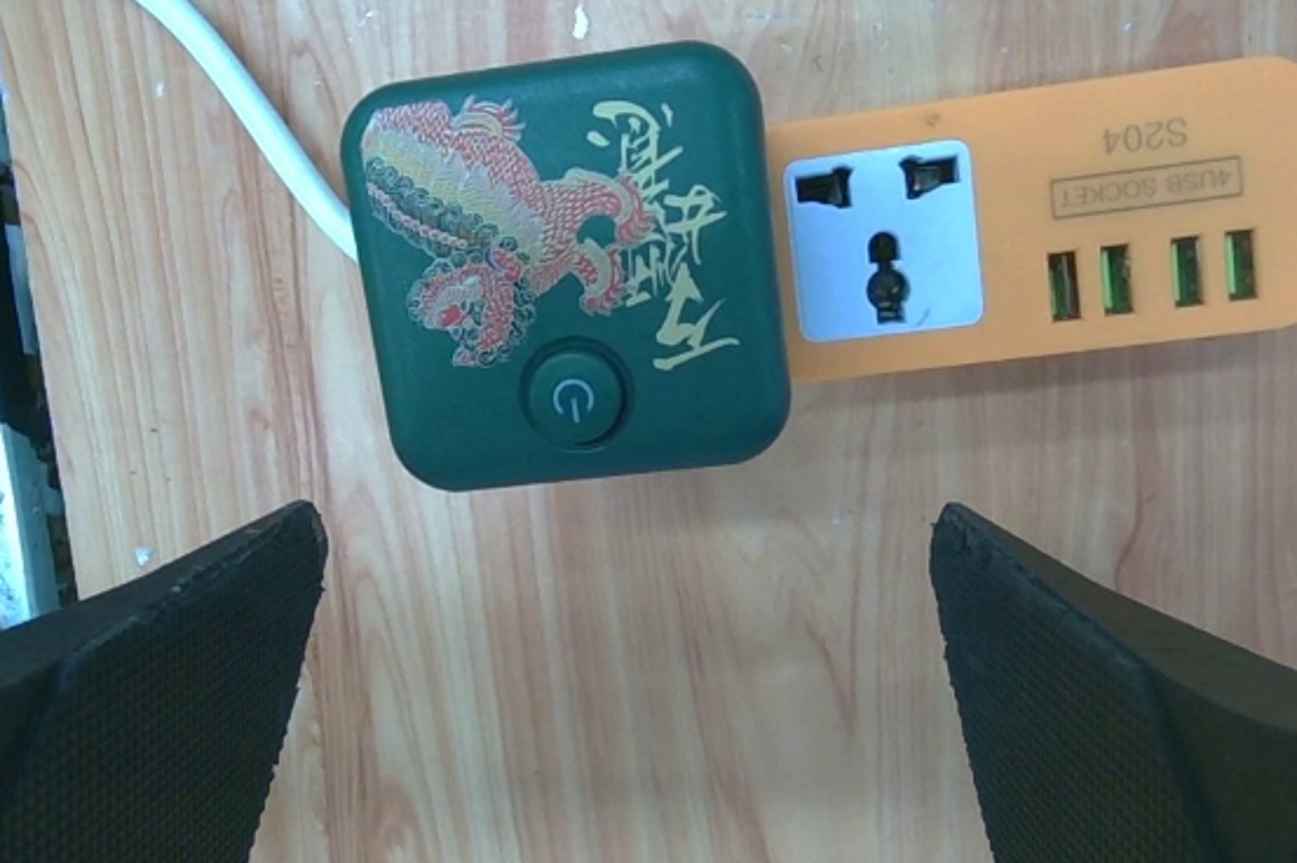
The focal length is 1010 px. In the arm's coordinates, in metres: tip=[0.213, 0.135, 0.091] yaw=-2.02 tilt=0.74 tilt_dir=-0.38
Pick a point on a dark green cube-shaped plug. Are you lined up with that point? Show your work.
Dark green cube-shaped plug: pixel (559, 179)
Going straight down, the gripper lands at: (660, 436)
Error right in the image ≈ -0.007 m
Error up in the image ≈ 0.050 m
Image right, in the arm's axes = (cos(yaw), sin(yaw)) = (cos(-2.02), sin(-2.02)) = (-0.434, -0.901)
Image up, in the arm's axes = (-sin(yaw), cos(yaw)) = (0.901, -0.434)
Move = error right × image right + error up × image up = -0.007 × (-0.434, -0.901) + 0.050 × (0.901, -0.434) = (0.048, -0.015) m
New position = tip + move = (0.213, 0.135) + (0.048, -0.015) = (0.261, 0.120) m
Distance to move = √(0.048² + (-0.015)²) = 0.050 m
Lined up (within 0.02 m)? 0.050 ≥ 0.02, so no
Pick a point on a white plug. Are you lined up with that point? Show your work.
White plug: pixel (876, 202)
Going straight down, the gripper lands at: (660, 436)
Error right in the image ≈ 0.041 m
Error up in the image ≈ 0.050 m
Image right, in the arm's axes = (cos(yaw), sin(yaw)) = (cos(-2.02), sin(-2.02)) = (-0.434, -0.901)
Image up, in the arm's axes = (-sin(yaw), cos(yaw)) = (0.901, -0.434)
Move = error right × image right + error up × image up = 0.041 × (-0.434, -0.901) + 0.050 × (0.901, -0.434) = (0.027, -0.059) m
New position = tip + move = (0.213, 0.135) + (0.027, -0.059) = (0.240, 0.076) m
Distance to move = √(0.027² + (-0.059)²) = 0.065 m
Lined up (within 0.02 m)? 0.065 ≥ 0.02, so no
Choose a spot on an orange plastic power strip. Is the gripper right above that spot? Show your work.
Orange plastic power strip: pixel (1145, 184)
Going straight down, the gripper lands at: (660, 436)
Error right in the image ≈ 0.089 m
Error up in the image ≈ 0.054 m
Image right, in the arm's axes = (cos(yaw), sin(yaw)) = (cos(-2.02), sin(-2.02)) = (-0.434, -0.901)
Image up, in the arm's axes = (-sin(yaw), cos(yaw)) = (0.901, -0.434)
Move = error right × image right + error up × image up = 0.089 × (-0.434, -0.901) + 0.054 × (0.901, -0.434) = (0.010, -0.104) m
New position = tip + move = (0.213, 0.135) + (0.010, -0.104) = (0.223, 0.031) m
Distance to move = √(0.010² + (-0.104)²) = 0.104 m
Lined up (within 0.02 m)? 0.104 ≥ 0.02, so no
